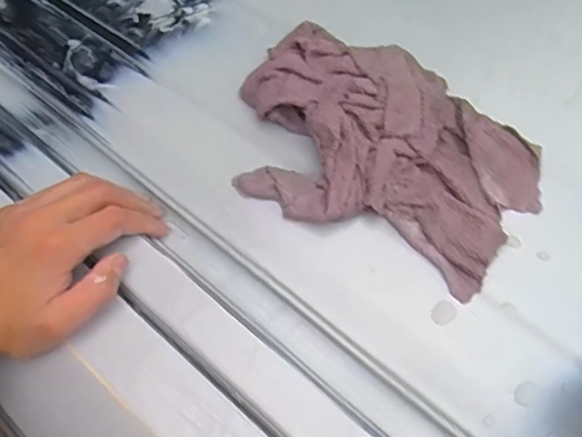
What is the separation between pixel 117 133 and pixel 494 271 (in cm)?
29.7

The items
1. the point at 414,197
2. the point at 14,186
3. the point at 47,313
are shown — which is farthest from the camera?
the point at 14,186

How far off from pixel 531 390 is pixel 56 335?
10.96 inches

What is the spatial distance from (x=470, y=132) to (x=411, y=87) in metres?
0.052

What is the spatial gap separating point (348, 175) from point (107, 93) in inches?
8.87

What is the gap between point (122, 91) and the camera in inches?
17.91

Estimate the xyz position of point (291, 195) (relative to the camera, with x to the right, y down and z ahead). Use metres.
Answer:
(0.000, -0.016, 0.370)

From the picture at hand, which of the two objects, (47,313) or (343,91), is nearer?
(47,313)

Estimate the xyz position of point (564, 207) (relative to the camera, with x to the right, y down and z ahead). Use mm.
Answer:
(184, -7, 373)

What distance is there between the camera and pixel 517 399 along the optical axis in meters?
0.307

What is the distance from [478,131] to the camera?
0.390m

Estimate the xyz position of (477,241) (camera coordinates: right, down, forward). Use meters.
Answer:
(0.119, 0.015, 0.354)

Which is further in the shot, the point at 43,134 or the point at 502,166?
the point at 43,134

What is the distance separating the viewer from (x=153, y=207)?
1.305 feet

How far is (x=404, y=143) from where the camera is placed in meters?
0.378

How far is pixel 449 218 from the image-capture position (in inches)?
14.19

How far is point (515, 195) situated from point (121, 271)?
0.267 metres

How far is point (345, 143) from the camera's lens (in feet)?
1.220

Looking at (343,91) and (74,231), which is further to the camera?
(343,91)

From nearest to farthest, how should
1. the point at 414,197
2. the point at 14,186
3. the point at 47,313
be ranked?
the point at 47,313, the point at 414,197, the point at 14,186

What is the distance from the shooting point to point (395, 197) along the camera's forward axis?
37.2cm

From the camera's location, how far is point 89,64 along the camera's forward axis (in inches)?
18.49

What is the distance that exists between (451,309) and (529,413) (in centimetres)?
7.0
